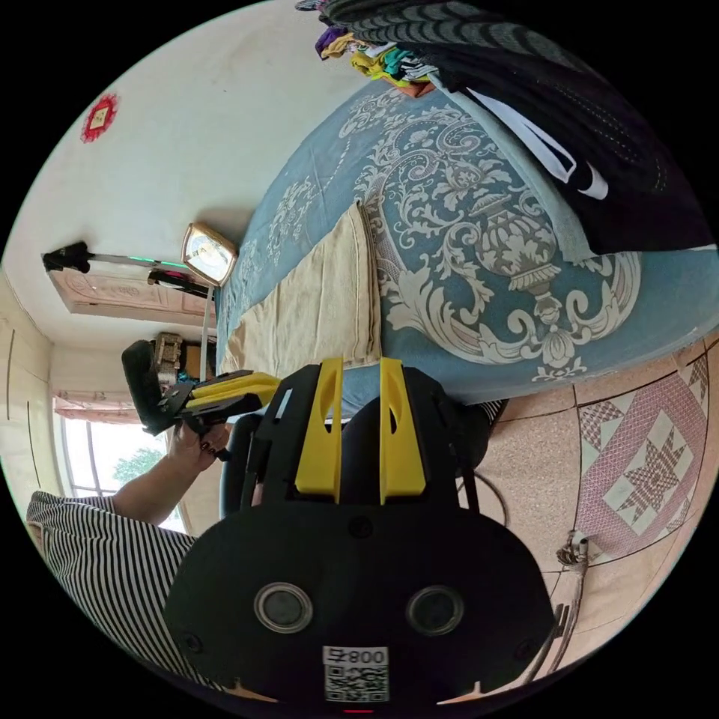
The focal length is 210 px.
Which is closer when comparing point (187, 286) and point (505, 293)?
point (505, 293)

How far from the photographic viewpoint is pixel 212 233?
919mm

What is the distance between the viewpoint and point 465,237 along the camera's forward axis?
0.575ft

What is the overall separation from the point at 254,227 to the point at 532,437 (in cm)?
147.6

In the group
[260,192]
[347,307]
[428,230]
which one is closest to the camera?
[428,230]

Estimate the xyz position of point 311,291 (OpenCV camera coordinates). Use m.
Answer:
(-0.095, -0.135, 0.369)

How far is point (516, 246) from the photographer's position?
0.140 meters

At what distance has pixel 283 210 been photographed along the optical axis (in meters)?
0.585

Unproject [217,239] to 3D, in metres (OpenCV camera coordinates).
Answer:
(-0.872, -0.752, 0.950)

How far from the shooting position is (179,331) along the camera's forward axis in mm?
2079

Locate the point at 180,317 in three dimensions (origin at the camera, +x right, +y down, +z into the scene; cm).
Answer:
(-217.0, -56.0, 191.6)

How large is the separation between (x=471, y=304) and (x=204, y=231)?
4.782 feet

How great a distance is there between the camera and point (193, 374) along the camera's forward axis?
2.290 m

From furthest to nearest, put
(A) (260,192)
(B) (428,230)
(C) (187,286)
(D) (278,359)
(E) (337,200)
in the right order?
(C) (187,286) > (A) (260,192) > (D) (278,359) > (E) (337,200) > (B) (428,230)

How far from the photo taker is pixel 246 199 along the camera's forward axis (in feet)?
2.704

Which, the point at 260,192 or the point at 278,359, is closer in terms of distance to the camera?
the point at 278,359

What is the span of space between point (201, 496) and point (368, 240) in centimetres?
420.9

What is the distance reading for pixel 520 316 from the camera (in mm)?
141

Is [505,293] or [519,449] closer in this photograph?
[505,293]

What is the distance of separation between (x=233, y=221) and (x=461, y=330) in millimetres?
1418

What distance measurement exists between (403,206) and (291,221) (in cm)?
44.5

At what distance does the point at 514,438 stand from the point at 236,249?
1663mm

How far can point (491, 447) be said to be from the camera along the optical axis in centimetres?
61.7
